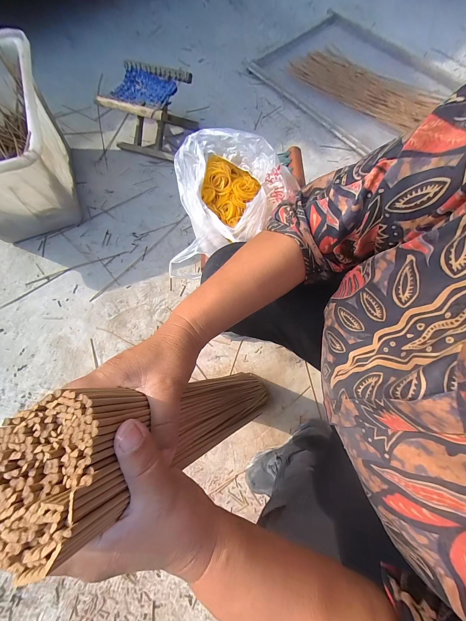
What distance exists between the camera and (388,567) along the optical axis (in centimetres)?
20.9

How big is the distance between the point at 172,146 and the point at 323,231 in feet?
3.429

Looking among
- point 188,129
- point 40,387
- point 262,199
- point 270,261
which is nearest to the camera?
point 270,261

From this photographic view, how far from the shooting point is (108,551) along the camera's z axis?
13.2 centimetres

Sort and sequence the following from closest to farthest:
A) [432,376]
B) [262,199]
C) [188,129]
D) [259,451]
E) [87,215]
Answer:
[432,376] < [262,199] < [259,451] < [87,215] < [188,129]

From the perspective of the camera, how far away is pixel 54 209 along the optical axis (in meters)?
0.819

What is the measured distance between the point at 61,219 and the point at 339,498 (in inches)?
43.68

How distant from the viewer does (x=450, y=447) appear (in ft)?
0.485

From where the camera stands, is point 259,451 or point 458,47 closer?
point 259,451

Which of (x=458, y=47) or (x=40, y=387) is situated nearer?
(x=40, y=387)

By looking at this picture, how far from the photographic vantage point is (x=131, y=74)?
2.952 ft

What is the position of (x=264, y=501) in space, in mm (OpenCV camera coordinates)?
(83, 511, 646)

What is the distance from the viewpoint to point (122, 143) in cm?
101.0

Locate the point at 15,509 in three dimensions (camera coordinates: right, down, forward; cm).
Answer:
(-10.2, 9.3, 11.3)

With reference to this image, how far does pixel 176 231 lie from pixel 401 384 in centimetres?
88.1

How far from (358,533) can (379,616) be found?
0.450ft

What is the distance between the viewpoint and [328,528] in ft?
0.977

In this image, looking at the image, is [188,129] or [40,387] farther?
[188,129]

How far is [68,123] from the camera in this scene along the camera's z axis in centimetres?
108.7

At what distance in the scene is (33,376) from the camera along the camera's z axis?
0.766m

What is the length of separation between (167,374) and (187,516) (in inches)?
3.57

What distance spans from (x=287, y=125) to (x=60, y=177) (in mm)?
897

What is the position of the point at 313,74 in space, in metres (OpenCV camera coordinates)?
(0.345, -1.016, 1.041)
